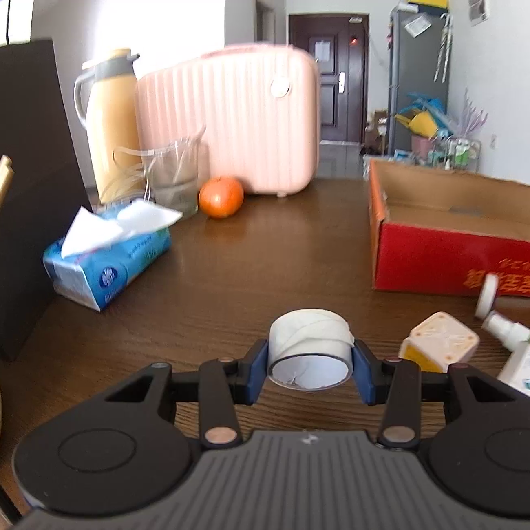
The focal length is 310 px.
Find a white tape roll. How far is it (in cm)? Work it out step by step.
Pixel: (311, 343)
Edges: (268, 348), (351, 351)
Size in the image = sqrt((351 - 268)^2 + (351 - 348)^2) = 83 px
Actual size: about 3.8 cm
Distance = focal length * actual size / size in the image = 310 * 3.8 / 83 = 14.2 cm
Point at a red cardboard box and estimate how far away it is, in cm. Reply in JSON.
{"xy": [492, 223], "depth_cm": 42.0}
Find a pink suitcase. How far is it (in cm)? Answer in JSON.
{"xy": [255, 96], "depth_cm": 37.9}
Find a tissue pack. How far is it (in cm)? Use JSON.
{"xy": [91, 278], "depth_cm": 23.5}
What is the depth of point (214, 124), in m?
0.41
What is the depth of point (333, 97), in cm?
406.2
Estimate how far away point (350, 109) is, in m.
4.13
